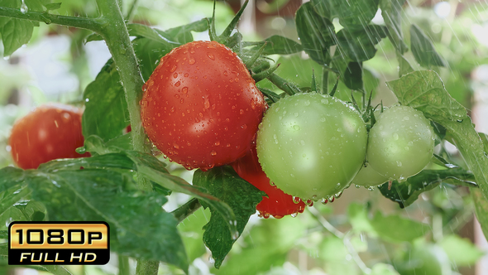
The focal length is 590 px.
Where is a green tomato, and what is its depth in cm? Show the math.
Position in the image: (311, 145)
Opposite edges: (257, 143), (366, 147)
Size in the image = √((366 - 257)² + (147 - 143)²) = 109 px
True size ≈ 5.9 cm
Distance = focal length × true size / size in the image = 590 × 5.9 / 109 = 31.9 cm
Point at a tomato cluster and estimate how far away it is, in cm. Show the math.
Position in the image: (286, 136)
Opposite edges: (142, 98), (420, 168)
Size in the image = √((420 - 142)² + (168 - 98)²) = 287 px
True size ≈ 15.9 cm
Distance = focal length × true size / size in the image = 590 × 15.9 / 287 = 32.7 cm
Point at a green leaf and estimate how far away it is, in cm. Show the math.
Position in the image: (109, 205)
Opposite edges: (41, 166), (185, 253)
Size in the image = √((185 - 41)² + (253 - 166)²) = 168 px
True size ≈ 7.8 cm
Distance = focal length × true size / size in the image = 590 × 7.8 / 168 = 27.4 cm
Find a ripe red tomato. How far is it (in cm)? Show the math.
Position in the image: (201, 106)
Opposite edges: (193, 43), (211, 167)
Size in the image = √((211 - 193)² + (167 - 43)²) = 125 px
True size ≈ 7.1 cm
Distance = focal length × true size / size in the image = 590 × 7.1 / 125 = 33.5 cm
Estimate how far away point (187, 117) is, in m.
0.33
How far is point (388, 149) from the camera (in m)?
0.32
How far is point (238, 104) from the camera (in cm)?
33.0
